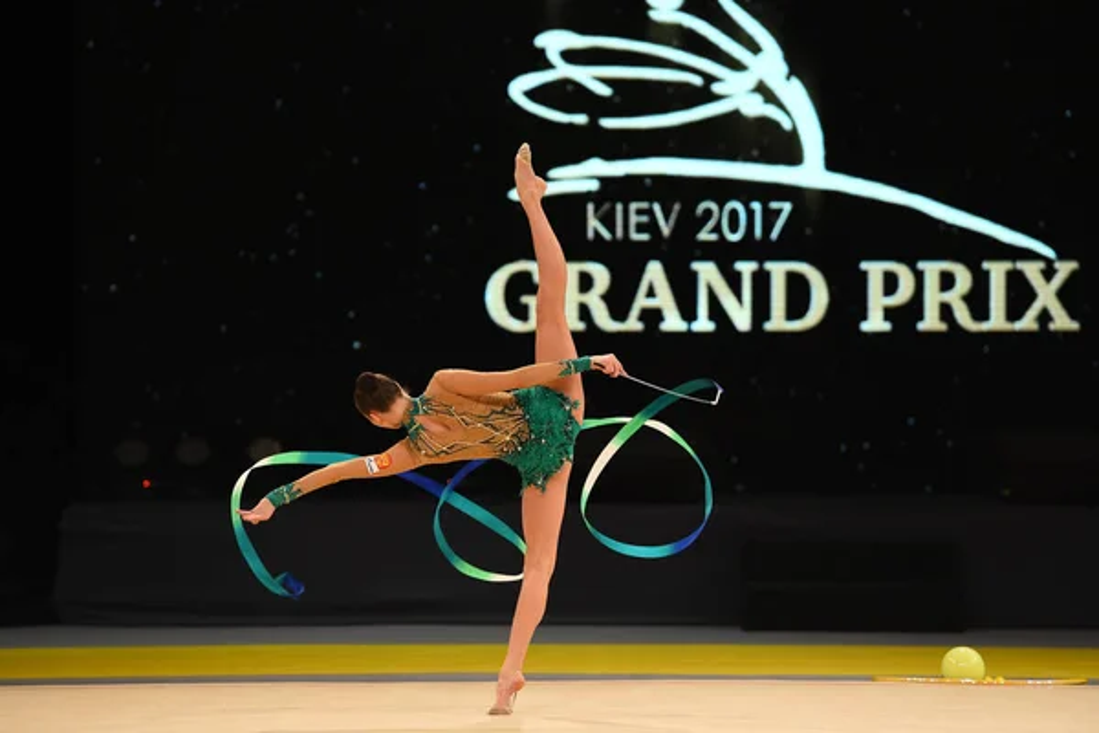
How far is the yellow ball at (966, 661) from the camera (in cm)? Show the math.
Opposite edges: (940, 664), (985, 664)
Real span ≈ 17.9 cm
Span in pixels = 985 - 940 = 45 px
Focal length ≈ 3870 px
Depth = focal length · real span / span in pixels = 3870 · 17.9 / 45 = 1539.4 cm
